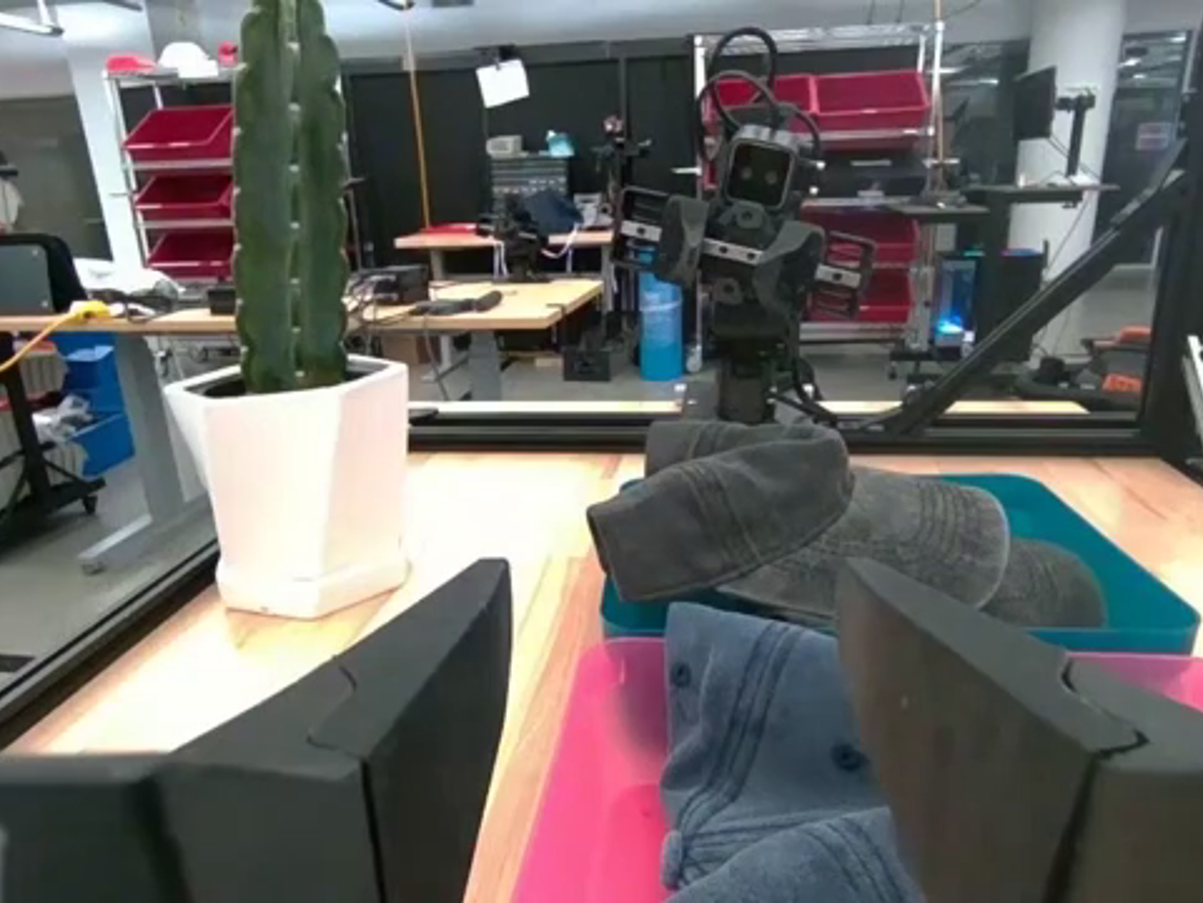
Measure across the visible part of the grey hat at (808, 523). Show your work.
Actual size ~ 19.6 cm
Endpoints: (608, 501), (1009, 546)
Size in the image = sqrt((1009 - 608)**2 + (546 - 501)**2) = 404 px
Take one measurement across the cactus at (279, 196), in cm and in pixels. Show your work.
Actual size ~ 5.8 cm
Endpoints: (234, 196), (339, 196)
Size in the image = 339 - 234 = 105 px
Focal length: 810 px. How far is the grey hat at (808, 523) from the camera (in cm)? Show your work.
Depth = focal length * actual size / size in the image = 810 * 19.6 / 404 = 39.3 cm
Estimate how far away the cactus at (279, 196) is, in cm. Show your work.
Depth = focal length * actual size / size in the image = 810 * 5.8 / 105 = 44.7 cm
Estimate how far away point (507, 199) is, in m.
3.444
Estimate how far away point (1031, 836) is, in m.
0.066
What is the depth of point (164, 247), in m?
4.113
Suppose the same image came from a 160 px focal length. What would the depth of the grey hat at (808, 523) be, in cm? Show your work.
Depth = focal length * actual size / size in the image = 160 * 19.6 / 404 = 7.8 cm
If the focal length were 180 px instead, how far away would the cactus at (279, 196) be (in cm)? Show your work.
Depth = focal length * actual size / size in the image = 180 * 5.8 / 105 = 9.9 cm
